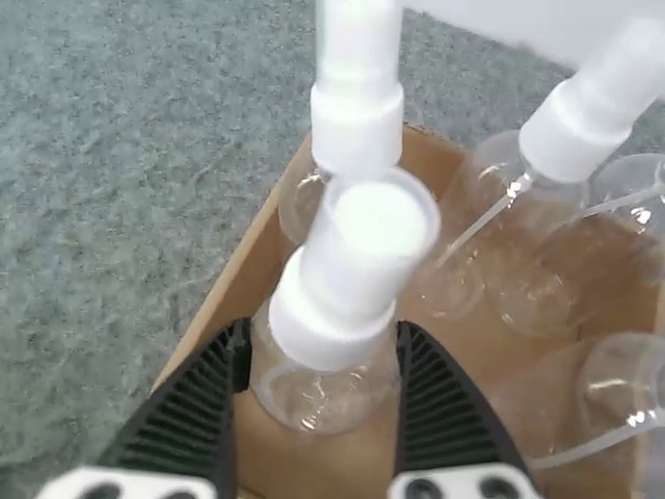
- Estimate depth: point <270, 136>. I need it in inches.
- Looks like 9.9 in.
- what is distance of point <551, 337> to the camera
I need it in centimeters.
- Around 23.6 cm.
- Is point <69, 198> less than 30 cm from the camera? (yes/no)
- yes
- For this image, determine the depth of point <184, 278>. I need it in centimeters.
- The camera is 21.6 cm from point <184, 278>.
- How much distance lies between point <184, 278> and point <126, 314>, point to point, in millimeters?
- Approximately 29 mm.
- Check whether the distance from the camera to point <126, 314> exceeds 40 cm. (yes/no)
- no
